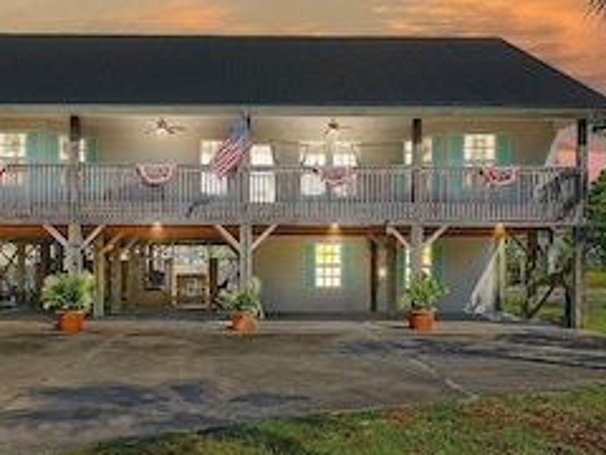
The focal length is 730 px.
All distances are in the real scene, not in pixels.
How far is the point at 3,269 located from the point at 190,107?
40.8ft

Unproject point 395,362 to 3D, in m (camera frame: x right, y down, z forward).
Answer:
(1.63, 2.41, 12.89)

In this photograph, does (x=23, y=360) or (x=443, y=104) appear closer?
(x=23, y=360)

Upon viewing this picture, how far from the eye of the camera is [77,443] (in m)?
7.31

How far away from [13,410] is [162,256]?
27793mm

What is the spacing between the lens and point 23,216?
19.7 metres

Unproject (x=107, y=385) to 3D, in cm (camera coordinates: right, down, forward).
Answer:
(-287, 233, 1063)

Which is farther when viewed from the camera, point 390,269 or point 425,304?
point 390,269

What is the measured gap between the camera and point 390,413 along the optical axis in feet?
28.1

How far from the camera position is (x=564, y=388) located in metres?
10.4

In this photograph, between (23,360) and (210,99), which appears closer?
(23,360)

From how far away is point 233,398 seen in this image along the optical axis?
9.66m

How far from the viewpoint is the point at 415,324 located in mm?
18156

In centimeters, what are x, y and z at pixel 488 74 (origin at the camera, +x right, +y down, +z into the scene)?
(568, -463, 2290)

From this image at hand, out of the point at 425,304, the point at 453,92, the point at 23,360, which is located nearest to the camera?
the point at 23,360

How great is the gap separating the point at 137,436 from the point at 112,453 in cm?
72

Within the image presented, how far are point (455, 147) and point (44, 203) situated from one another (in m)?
12.0

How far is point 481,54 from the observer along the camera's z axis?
25013mm

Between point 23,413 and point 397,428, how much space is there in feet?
14.8

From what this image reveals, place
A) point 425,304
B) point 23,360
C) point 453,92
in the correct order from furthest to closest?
point 453,92, point 425,304, point 23,360

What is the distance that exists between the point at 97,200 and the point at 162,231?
2490 mm

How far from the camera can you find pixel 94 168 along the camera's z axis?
2011 centimetres

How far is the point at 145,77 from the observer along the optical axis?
22256 mm
